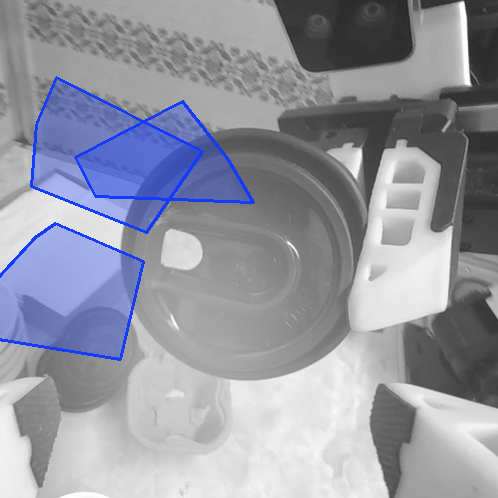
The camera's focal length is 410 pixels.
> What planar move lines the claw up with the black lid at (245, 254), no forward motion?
Right 10 millimeters, then up 12 millimeters.
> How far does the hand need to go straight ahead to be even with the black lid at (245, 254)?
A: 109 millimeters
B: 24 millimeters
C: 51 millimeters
C
